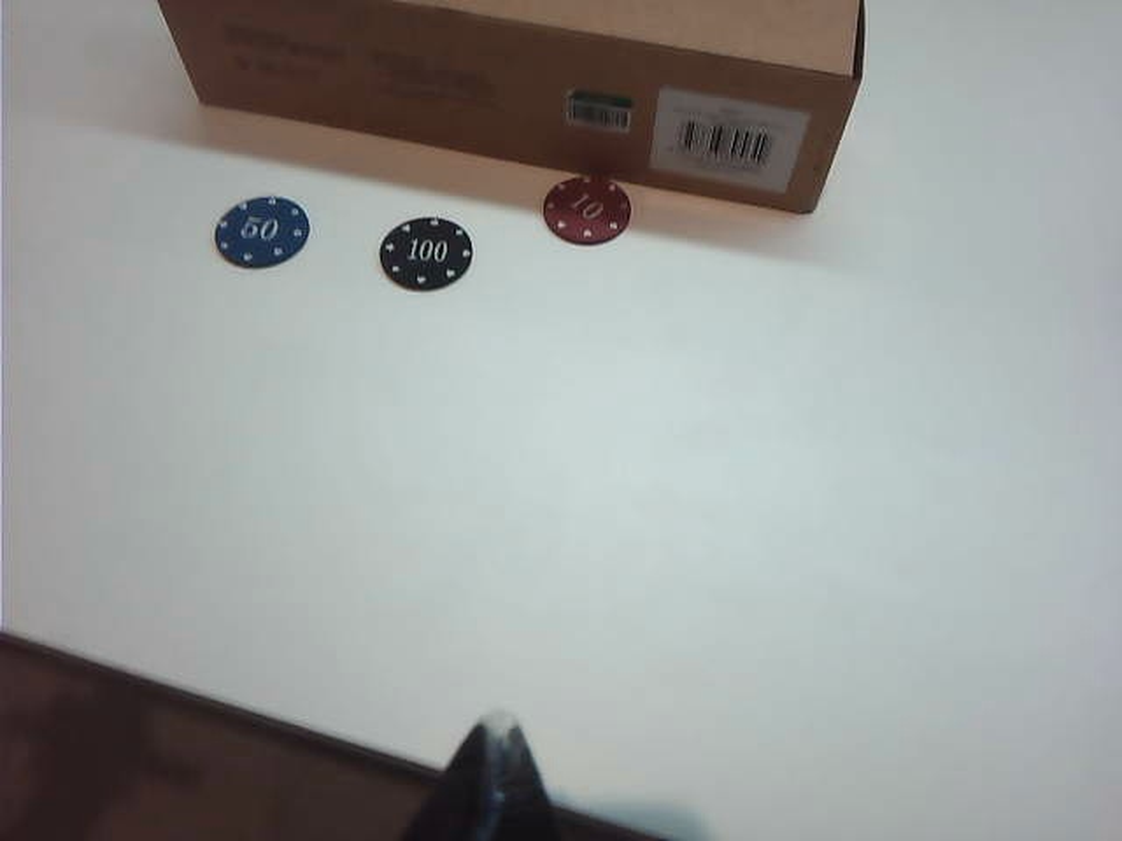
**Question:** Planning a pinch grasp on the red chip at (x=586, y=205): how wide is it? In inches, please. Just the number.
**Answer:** 1.5

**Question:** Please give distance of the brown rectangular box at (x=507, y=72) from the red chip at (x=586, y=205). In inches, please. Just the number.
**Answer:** 2.5

